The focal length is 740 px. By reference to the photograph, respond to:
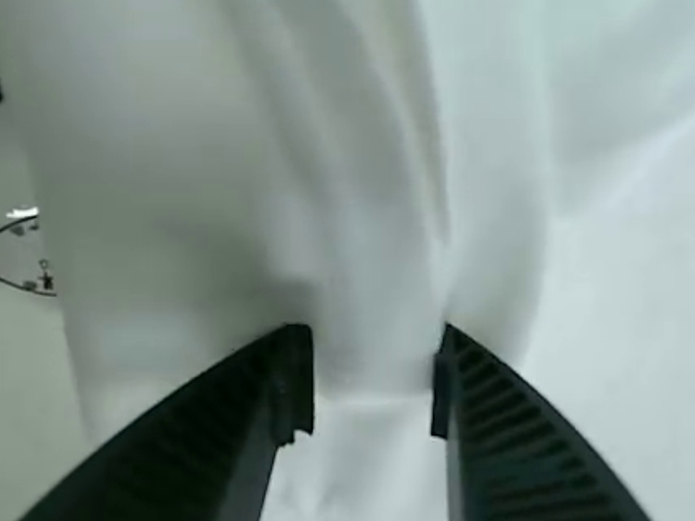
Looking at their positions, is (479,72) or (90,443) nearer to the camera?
(479,72)

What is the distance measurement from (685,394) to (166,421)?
10.8 cm

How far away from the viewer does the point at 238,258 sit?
143mm

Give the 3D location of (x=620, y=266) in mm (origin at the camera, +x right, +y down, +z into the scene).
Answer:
(52, 1, 140)

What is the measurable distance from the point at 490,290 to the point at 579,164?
1.13 inches

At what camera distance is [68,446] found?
0.170 m

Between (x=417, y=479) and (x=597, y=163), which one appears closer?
(x=597, y=163)

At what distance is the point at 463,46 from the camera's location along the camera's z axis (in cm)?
12.3

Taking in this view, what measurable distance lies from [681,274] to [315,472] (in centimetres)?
8.7

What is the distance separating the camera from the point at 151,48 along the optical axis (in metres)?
0.124

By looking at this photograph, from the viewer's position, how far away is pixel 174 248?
0.142m

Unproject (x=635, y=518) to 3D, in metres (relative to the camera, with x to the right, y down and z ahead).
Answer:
(0.033, 0.030, 0.087)

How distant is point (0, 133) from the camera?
13.2cm

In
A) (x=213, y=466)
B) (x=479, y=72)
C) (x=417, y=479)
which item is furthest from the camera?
(x=417, y=479)

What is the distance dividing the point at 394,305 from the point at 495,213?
2.6 centimetres

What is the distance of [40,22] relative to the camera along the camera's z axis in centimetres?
12.2

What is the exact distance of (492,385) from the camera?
0.115 m

